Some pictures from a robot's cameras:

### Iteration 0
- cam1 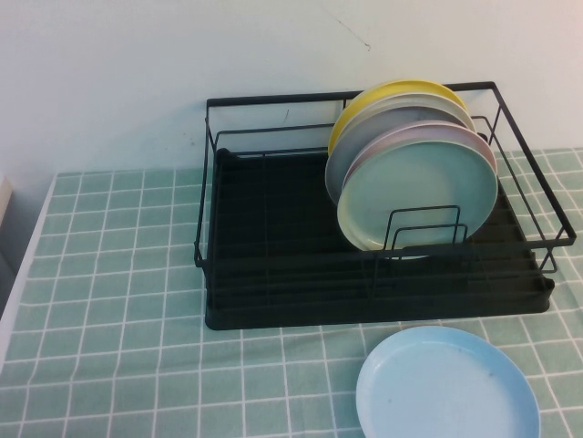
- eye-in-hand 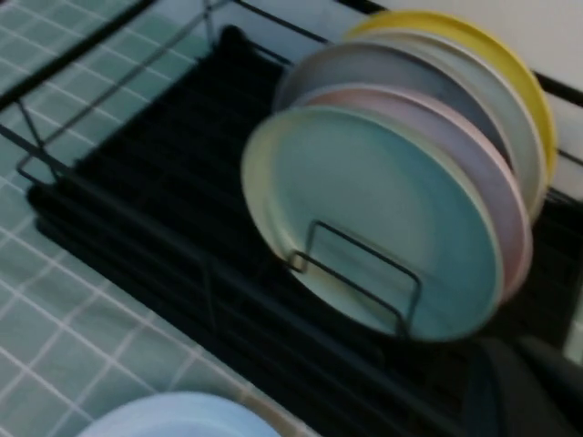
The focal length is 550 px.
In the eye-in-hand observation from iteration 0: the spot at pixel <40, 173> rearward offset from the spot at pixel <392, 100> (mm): 216

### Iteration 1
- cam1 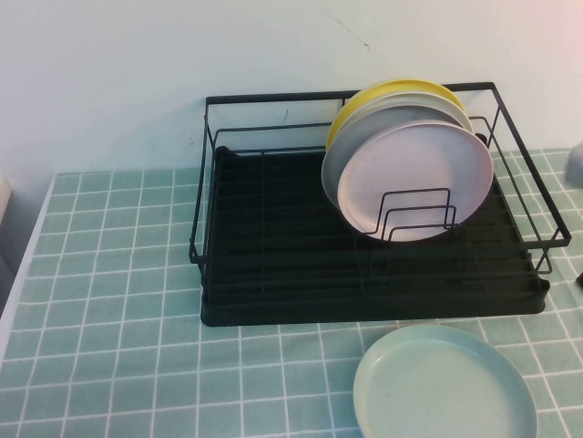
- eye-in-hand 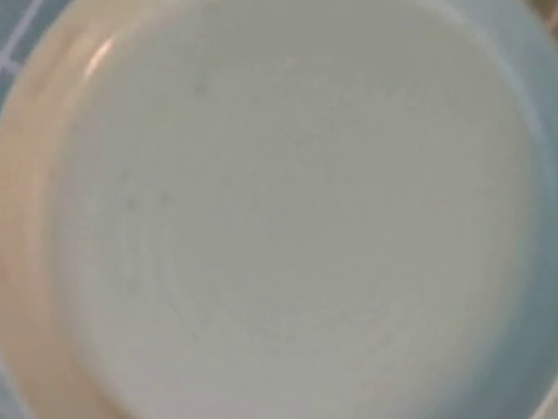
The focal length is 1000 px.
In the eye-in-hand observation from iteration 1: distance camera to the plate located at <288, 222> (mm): 341
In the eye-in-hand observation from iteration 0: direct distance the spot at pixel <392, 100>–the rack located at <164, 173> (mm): 279
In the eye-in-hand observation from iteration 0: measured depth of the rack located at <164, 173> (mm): 538
